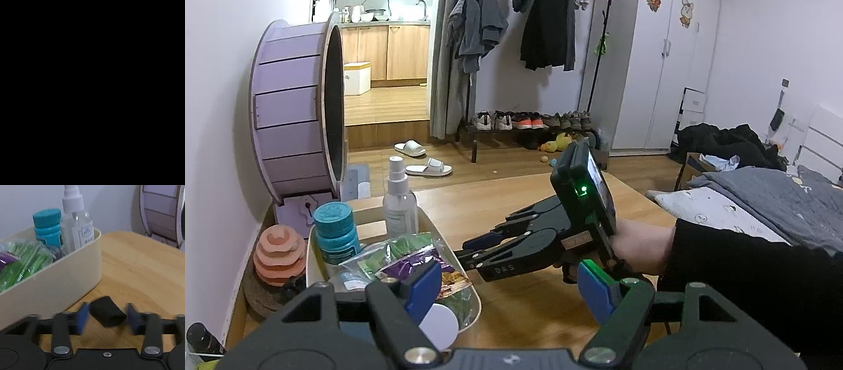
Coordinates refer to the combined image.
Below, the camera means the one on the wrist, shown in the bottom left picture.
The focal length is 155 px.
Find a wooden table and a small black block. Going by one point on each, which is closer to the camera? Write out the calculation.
Wooden table: pixel (154, 272), depth ≈ 22.8 cm
Small black block: pixel (108, 311), depth ≈ 14.7 cm
Comparison: 14.7 < 22.8
Closer to the camera: small black block
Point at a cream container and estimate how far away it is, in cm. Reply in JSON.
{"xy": [53, 285], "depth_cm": 13.7}
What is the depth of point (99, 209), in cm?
89.4
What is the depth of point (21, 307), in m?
0.12
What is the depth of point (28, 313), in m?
0.12
